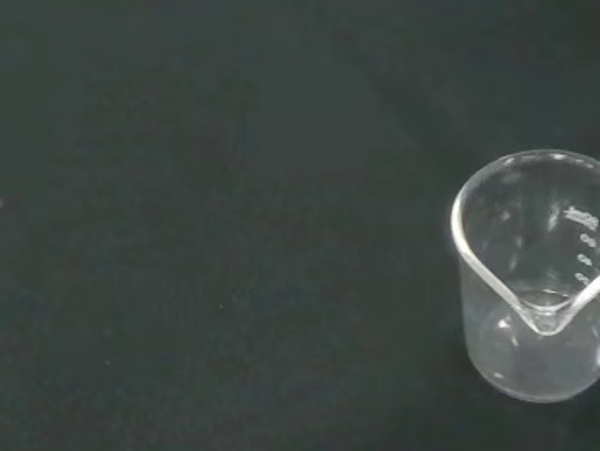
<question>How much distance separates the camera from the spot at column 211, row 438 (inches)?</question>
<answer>approximately 14.1 inches</answer>
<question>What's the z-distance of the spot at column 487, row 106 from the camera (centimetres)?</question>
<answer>approximately 42.9 centimetres</answer>
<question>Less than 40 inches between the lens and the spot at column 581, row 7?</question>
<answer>yes</answer>
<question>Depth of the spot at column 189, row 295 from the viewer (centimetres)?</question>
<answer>approximately 39.6 centimetres</answer>
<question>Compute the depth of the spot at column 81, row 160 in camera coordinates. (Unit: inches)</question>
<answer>approximately 17.6 inches</answer>
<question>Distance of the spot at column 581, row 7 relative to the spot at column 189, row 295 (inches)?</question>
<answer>approximately 8.5 inches</answer>
